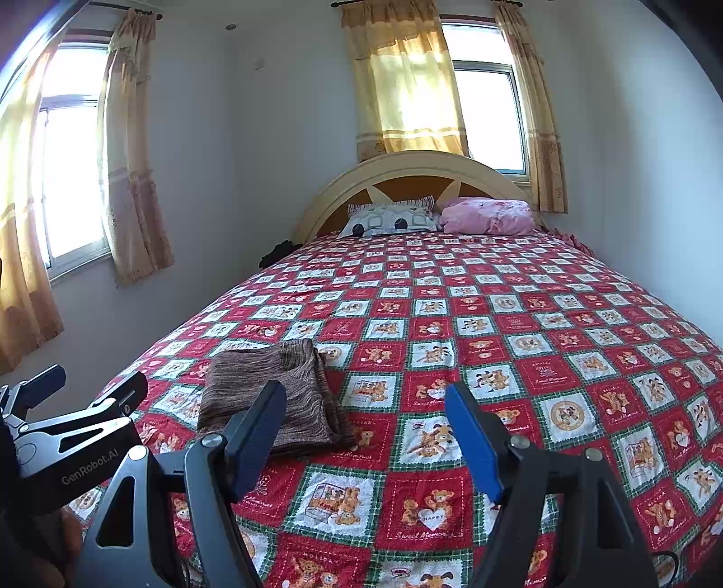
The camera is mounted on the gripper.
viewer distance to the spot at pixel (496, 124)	1.570 m
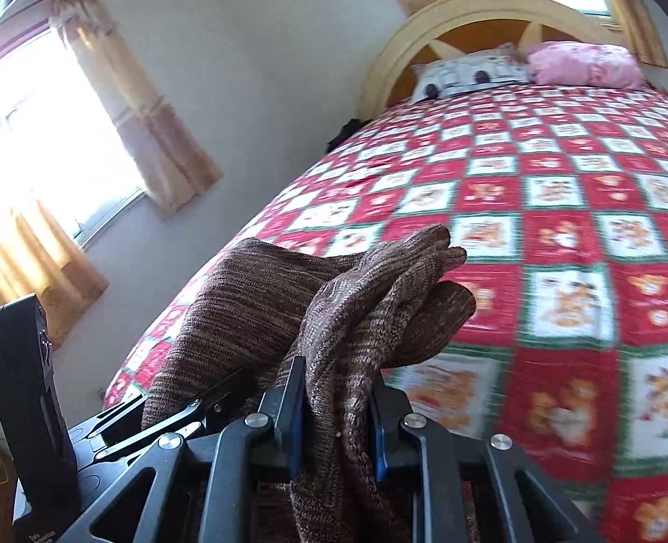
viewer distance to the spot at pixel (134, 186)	1.196 m
